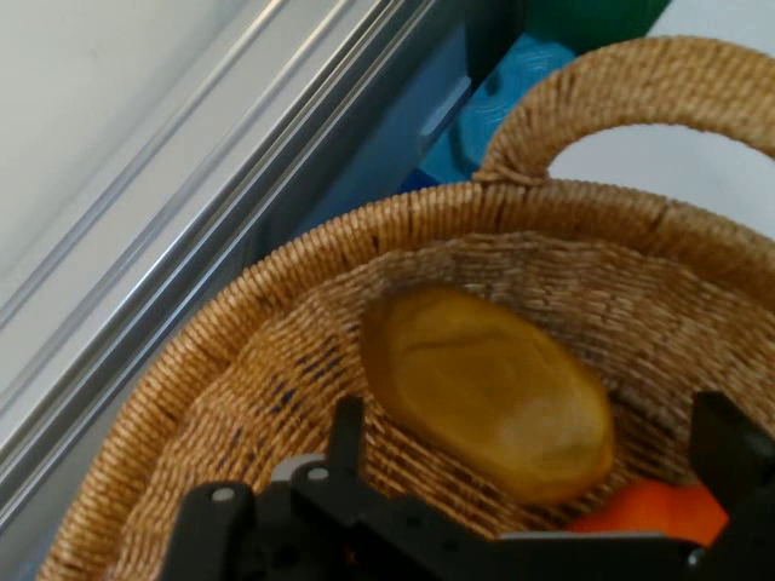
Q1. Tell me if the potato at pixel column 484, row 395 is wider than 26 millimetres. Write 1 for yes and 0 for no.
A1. 1

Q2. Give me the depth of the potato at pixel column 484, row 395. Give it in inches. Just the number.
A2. 8.6

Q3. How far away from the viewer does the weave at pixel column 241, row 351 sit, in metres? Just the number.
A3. 0.238

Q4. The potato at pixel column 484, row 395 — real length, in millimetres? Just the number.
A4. 91

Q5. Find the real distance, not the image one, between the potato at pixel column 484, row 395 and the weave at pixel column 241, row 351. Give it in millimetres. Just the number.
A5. 80

